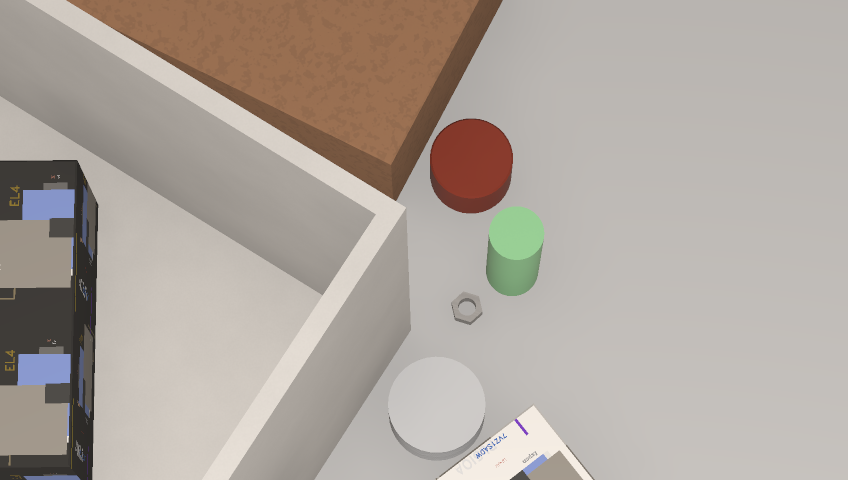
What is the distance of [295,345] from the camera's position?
1.013m

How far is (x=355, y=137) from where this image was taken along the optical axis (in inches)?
46.69

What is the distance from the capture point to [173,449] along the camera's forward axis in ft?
4.013

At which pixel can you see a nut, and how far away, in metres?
[471, 299], 1.236 metres

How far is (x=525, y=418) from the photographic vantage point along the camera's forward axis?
1201 mm

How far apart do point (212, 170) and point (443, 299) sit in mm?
159

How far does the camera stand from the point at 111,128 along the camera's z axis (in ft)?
3.862

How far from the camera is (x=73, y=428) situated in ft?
3.791

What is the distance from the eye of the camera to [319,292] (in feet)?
4.063

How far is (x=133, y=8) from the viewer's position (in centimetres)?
120.1

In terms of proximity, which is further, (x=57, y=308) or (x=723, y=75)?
(x=723, y=75)

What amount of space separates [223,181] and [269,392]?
156mm

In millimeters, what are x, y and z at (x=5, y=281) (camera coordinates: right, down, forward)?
(-180, 18, 1163)

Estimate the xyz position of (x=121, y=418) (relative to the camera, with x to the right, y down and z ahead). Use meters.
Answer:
(-0.137, 0.081, 1.227)

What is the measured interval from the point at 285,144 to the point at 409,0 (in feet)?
0.620

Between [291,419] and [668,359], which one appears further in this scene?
[668,359]

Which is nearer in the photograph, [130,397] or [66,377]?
[66,377]

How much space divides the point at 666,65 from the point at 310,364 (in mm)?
318
